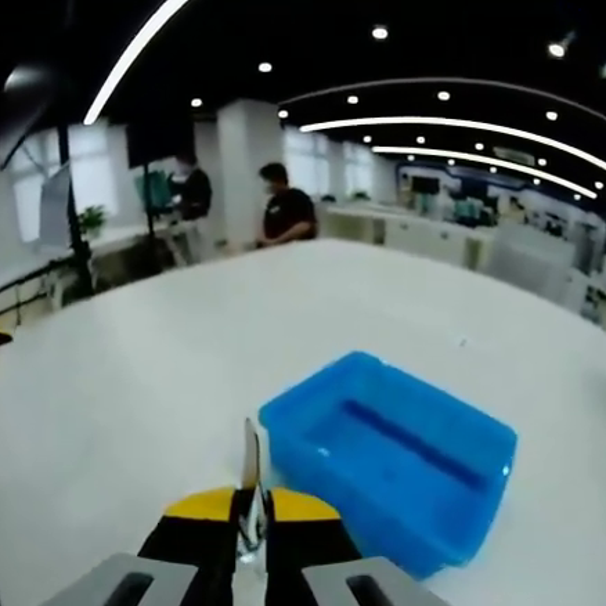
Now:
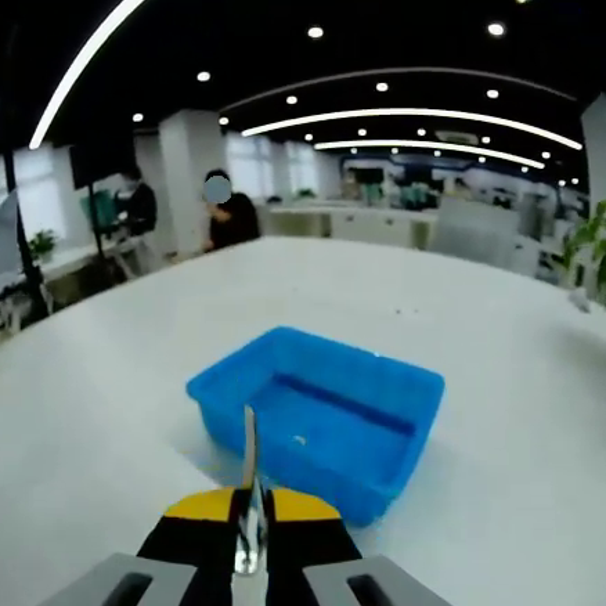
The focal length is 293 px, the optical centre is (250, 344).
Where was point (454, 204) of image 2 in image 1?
[509, 225]
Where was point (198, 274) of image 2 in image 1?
[255, 270]
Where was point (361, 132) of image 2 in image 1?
[420, 139]
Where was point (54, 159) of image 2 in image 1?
[110, 137]
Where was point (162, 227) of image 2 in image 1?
[215, 214]
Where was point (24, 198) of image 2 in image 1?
[76, 172]
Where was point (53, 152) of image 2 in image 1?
[108, 130]
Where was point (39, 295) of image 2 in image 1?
[86, 270]
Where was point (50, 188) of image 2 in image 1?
[104, 165]
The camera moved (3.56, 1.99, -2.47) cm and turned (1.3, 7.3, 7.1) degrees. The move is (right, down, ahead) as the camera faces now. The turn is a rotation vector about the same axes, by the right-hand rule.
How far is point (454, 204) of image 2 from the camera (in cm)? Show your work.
Match in image 1: (509, 225)
Lens distortion: too large to triangulate
Depth by eye ≈ 104.1 cm
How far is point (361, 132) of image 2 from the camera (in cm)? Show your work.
Match in image 1: (420, 139)
Lens distortion: too large to triangulate
Depth by eye ≈ 392.2 cm
